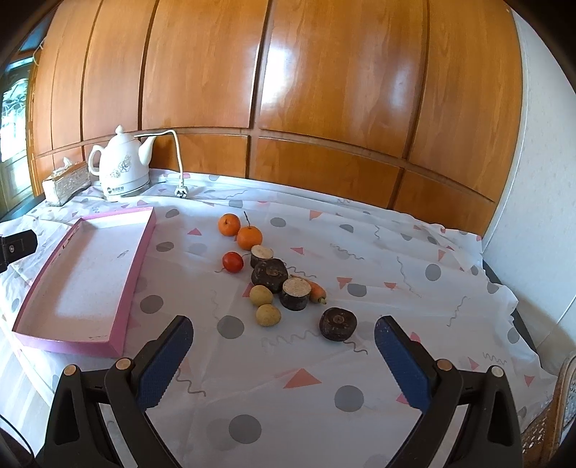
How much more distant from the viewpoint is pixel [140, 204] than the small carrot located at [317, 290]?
5.0 inches
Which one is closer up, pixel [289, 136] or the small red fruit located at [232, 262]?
the small red fruit located at [232, 262]
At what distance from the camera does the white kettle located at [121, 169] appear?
16.3 inches
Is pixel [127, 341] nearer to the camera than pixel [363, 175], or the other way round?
pixel [127, 341]
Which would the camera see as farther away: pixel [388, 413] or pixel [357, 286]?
pixel [357, 286]
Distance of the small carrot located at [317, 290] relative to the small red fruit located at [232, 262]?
4.6 inches
